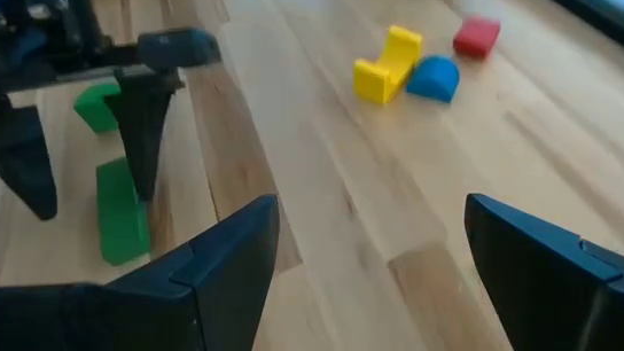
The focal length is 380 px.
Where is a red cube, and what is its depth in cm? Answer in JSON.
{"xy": [477, 34], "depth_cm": 31.7}
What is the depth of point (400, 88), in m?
0.311
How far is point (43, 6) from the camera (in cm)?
16.9
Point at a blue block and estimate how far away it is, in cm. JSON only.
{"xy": [434, 76], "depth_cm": 28.8}
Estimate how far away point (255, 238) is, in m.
0.085
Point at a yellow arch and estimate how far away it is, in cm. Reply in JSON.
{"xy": [388, 62], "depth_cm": 31.2}
